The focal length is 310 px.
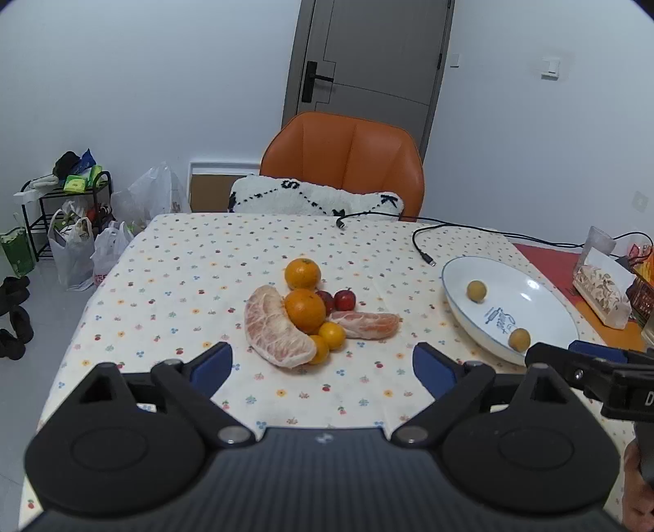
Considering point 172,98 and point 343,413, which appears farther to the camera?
point 172,98

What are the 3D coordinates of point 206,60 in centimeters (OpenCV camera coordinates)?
(-60.0, -108.9, 119.0)

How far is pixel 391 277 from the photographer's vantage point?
1.272ft

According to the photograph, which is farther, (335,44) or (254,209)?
(335,44)

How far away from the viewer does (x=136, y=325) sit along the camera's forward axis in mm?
248

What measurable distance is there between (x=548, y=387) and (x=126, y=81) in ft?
6.120

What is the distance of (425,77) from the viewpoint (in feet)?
4.708

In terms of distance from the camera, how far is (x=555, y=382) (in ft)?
0.233

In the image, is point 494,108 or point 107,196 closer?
point 494,108

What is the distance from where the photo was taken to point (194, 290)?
30.6 centimetres

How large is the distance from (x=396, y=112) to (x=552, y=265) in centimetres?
135.2

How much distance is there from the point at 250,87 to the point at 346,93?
0.509 m

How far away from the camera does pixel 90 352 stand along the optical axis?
20.7cm

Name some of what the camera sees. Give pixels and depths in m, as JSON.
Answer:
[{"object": "small yellow fruit", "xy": [332, 336], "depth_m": 0.262}, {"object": "spotted tablecloth", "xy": [196, 287], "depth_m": 0.313}]

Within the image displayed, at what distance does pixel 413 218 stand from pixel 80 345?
2.574 feet

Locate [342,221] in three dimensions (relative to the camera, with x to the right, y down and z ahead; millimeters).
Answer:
(32, -90, 518)

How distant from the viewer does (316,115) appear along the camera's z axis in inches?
33.24

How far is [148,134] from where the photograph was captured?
4.345ft
